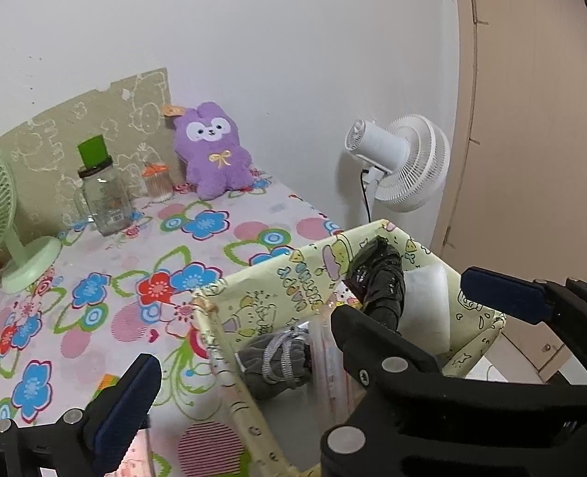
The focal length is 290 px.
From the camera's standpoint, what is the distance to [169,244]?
0.42 m

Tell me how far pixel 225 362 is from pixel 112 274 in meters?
0.33

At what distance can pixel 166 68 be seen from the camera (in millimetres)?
494

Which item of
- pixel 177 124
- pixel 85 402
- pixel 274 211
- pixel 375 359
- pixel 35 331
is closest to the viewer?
pixel 375 359

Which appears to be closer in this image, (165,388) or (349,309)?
(349,309)

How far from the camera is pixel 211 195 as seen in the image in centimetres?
53.7

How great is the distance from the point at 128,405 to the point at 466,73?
1278 mm

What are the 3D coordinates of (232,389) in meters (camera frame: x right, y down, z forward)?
(-0.033, 0.081, 0.136)

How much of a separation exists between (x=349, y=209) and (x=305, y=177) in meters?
0.24

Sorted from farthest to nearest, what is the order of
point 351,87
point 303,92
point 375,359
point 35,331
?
point 351,87
point 303,92
point 35,331
point 375,359

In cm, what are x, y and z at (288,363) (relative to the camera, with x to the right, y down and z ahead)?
(-0.3, 9.5, 20.4)

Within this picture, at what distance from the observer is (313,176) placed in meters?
0.84

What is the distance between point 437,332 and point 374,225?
116mm

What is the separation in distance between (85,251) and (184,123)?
324 mm

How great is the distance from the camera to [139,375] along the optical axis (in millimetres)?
84

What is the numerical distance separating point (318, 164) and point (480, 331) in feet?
2.32

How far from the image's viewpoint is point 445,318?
0.20 m

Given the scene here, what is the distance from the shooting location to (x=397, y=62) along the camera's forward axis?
769 millimetres

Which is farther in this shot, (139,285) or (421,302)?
(139,285)

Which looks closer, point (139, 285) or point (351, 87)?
point (139, 285)

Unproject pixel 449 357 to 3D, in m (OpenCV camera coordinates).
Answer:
(0.134, 0.095, 0.199)

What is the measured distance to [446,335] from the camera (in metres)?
0.19

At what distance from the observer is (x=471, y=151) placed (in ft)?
3.15
